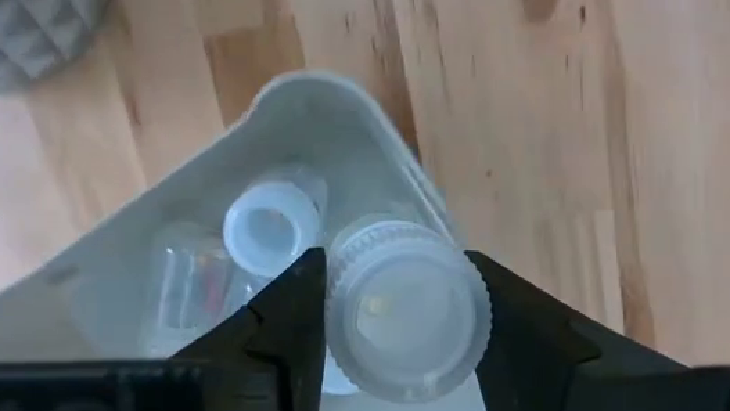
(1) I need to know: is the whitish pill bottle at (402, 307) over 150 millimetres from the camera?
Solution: No
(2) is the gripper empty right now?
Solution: no, it's holding a round, whitish plastic container.
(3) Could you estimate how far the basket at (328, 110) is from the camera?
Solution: 214 millimetres
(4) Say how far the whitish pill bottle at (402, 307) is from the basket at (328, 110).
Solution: 146 millimetres
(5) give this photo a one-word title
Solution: grasping
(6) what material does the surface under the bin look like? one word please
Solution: wood
